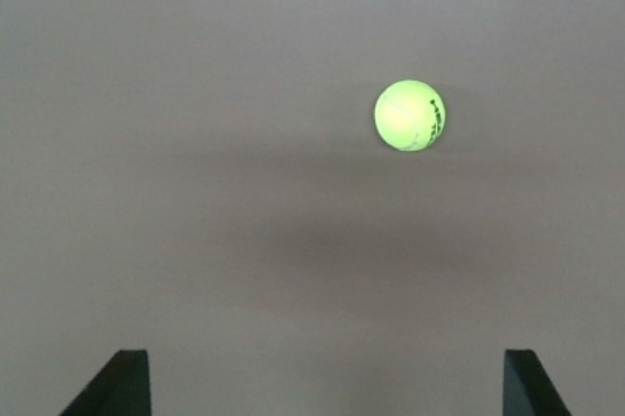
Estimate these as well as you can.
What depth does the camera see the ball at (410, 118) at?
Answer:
21.5 inches
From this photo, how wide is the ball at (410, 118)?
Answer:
2.6 inches
